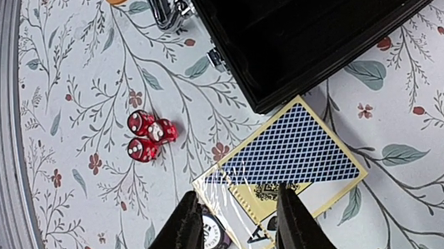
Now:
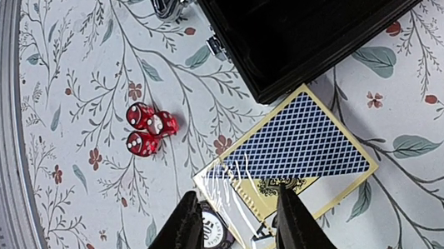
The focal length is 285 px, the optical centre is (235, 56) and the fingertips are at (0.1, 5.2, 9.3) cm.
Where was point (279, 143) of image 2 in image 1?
[274, 151]
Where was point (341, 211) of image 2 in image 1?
[332, 215]
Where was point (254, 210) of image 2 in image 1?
[250, 213]
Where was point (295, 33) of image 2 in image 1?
[291, 47]
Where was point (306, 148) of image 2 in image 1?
[300, 156]
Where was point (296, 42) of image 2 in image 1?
[291, 55]
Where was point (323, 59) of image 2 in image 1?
[318, 72]
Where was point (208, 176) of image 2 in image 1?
[207, 181]
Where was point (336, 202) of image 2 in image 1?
[327, 207]
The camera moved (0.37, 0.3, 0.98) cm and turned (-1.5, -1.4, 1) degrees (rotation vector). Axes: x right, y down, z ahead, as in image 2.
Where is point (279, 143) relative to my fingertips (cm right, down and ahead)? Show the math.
Match in image 1: (274, 151)
Lens distortion: small
Corrected for the turn = (274, 151) rotated by (1.5, 1.4, -1) degrees = (282, 142)
Parallax in x = 282 - 279 = 3 px, too small to triangulate
Estimated depth ≈ 15.2 cm
Right of the camera ≈ 2.4 cm
Down from the camera ≈ 4.8 cm
From the fingertips = (right, down, depth) - fingertips = (2.4, 4.8, 15.2) - (0.1, 5.2, 9.3) = (2.3, -0.4, 5.9) cm
Between the fingers? no
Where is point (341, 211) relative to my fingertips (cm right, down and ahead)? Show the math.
Match in image 1: (332, 215)
Lens distortion: too large to triangulate
Estimated depth ≈ 14.6 cm
Right of the camera ≈ 6.4 cm
Down from the camera ≈ 9.3 cm
From the fingertips = (right, down, depth) - fingertips = (6.4, 9.3, 14.6) - (0.1, 5.2, 9.3) = (6.3, 4.1, 5.3) cm
Between the fingers? no
